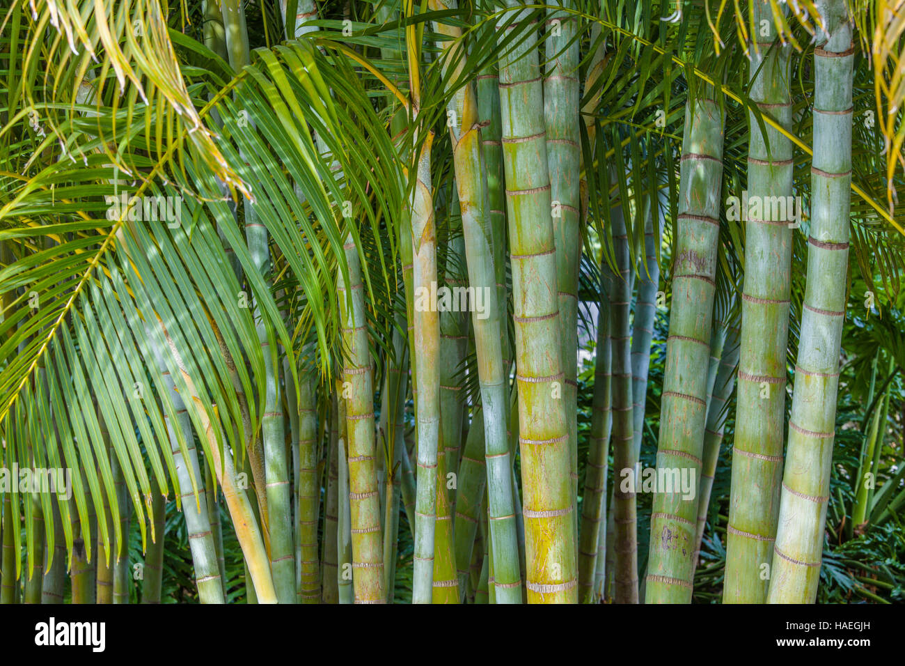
[request] What depth would a depth sensor at the camera report for the bamboo-like cane at pixel (688, 357)?
[reply] about 1.8 meters
[request] the depth at the surface at (552, 456)?
[reply] about 1.7 meters
[request] Can you measure the surface at (539, 540) to the bamboo-like cane at pixel (688, 357)?
[reply] about 0.4 meters
